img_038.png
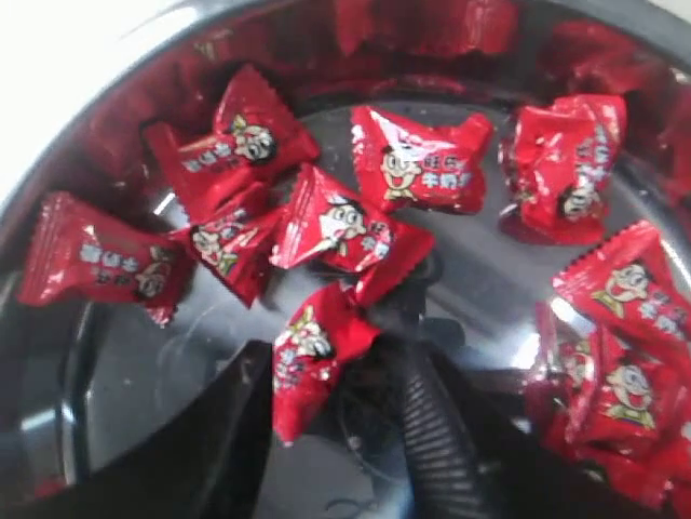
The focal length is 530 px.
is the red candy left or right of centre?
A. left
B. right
A. left
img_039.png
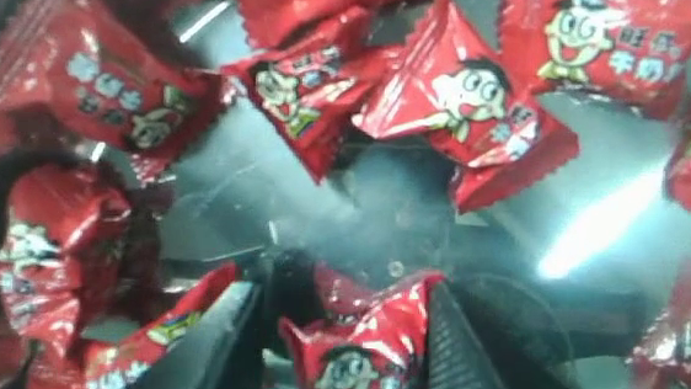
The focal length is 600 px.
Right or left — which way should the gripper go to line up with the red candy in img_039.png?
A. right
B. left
A. right
